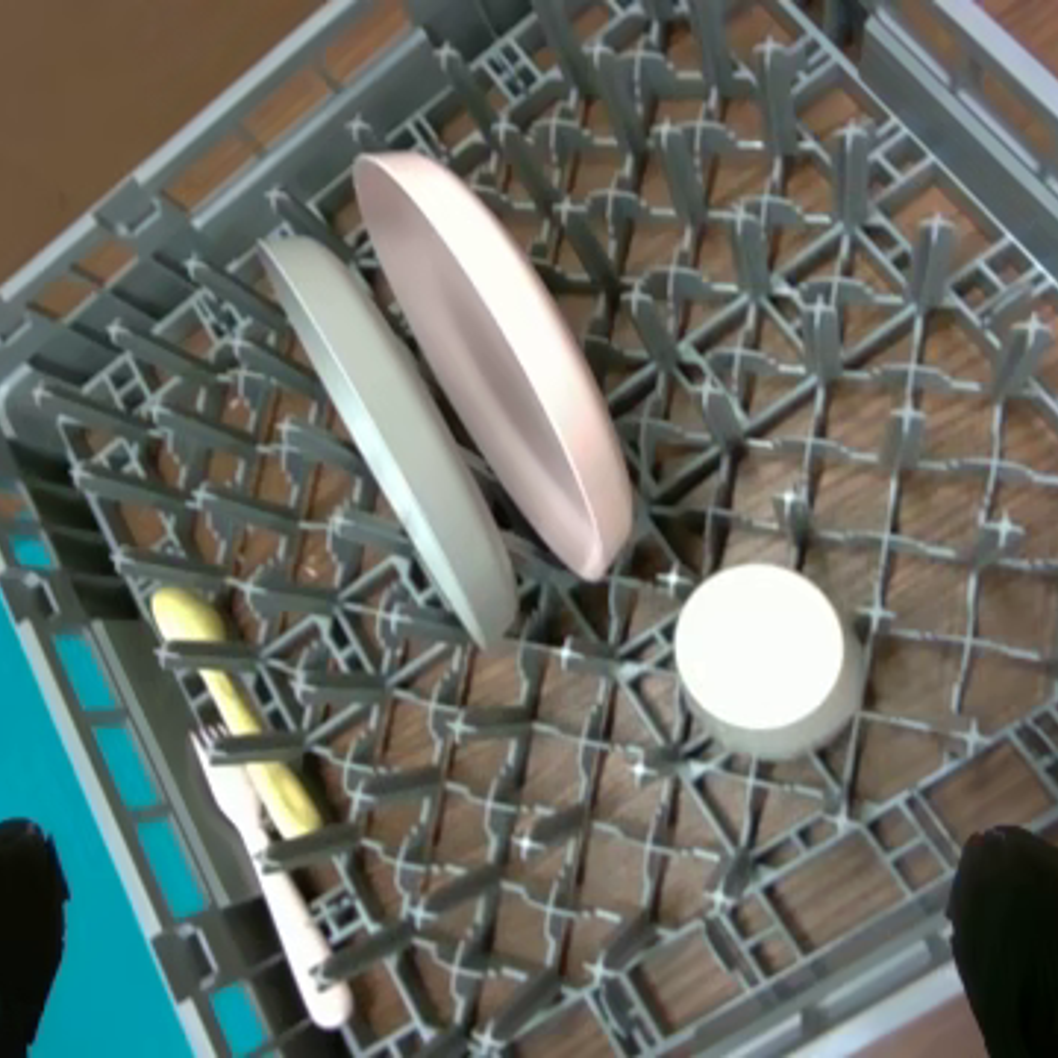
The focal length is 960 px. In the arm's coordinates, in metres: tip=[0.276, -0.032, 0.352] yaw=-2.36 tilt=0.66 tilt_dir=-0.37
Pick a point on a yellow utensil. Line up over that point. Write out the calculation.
Yellow utensil: at (295, 818)
Where the gripper would land: (728, 740)
Error right in the image ≈ -0.208 m
Error up in the image ≈ -0.044 m
Image right, in the arm's axes = (cos(yaw), sin(yaw)) = (cos(-2.36), sin(-2.36)) = (-0.710, -0.704)
Image up, in the arm's axes = (-sin(yaw), cos(yaw)) = (0.704, -0.710)
Move = error right * image right + error up * image up = -0.208 * (-0.710, -0.704) + (-0.044) * (0.704, -0.710) = (0.117, 0.178) m
New position = tip + move = (0.276, -0.032) + (0.117, 0.178) = (0.393, 0.146) m
Length of the move = sqrt(0.117^2 + 0.178^2) = 0.213 m
Already lined up (within 0.02 m)? 0.213 >= 0.02, so no
